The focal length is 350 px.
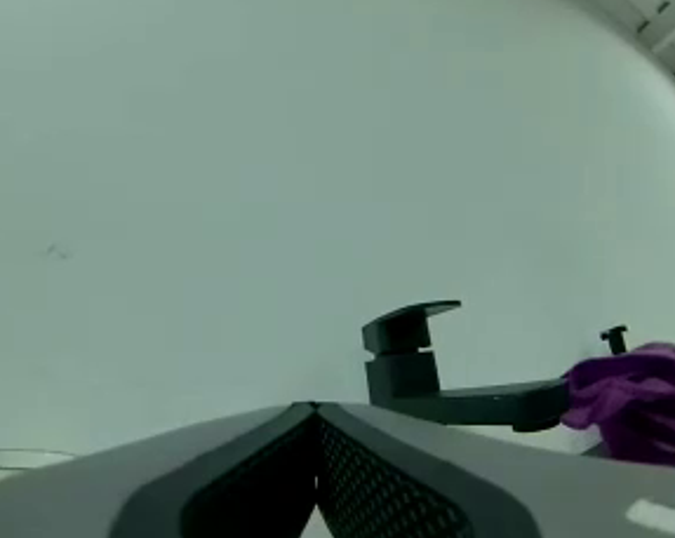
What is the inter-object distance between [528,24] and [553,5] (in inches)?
21.72

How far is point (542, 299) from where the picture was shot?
43.2 centimetres

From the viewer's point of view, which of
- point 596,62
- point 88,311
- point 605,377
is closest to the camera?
point 605,377

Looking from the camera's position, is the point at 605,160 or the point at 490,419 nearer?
the point at 490,419

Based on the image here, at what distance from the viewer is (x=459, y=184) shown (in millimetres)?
450

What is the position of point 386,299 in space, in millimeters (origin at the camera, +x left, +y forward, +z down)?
(-49, 350, 30)

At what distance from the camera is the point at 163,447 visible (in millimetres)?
77

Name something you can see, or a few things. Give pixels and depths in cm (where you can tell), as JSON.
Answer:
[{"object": "faucet", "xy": [415, 346], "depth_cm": 25.8}, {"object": "cloth", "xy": [650, 402]}]

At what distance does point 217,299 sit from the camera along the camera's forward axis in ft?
0.95

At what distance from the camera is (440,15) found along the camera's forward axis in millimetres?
651

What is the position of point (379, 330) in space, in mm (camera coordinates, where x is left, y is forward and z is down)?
(-31, 258, 45)

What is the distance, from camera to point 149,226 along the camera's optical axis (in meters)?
0.29

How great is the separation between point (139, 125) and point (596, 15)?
2.44m

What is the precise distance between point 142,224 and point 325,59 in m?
0.35

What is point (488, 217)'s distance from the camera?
0.45m

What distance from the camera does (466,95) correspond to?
1.794ft

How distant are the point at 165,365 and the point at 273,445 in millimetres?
208

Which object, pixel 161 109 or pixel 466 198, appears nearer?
pixel 161 109
